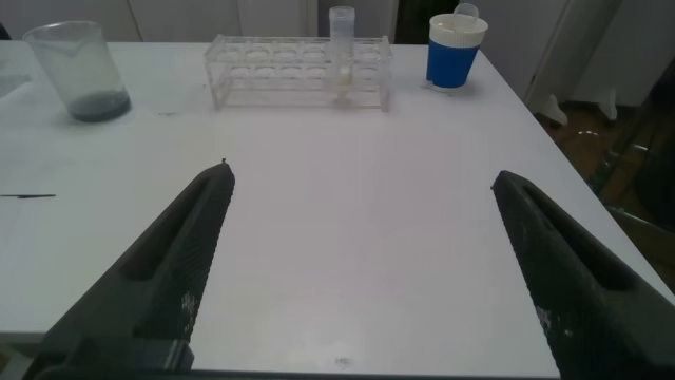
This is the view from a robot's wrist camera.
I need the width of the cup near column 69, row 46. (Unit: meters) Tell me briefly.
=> The breadth of the cup near column 69, row 46 is about 0.071 m.
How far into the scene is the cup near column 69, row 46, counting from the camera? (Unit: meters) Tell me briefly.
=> In camera coordinates, the cup near column 69, row 46 has a depth of 0.379 m.
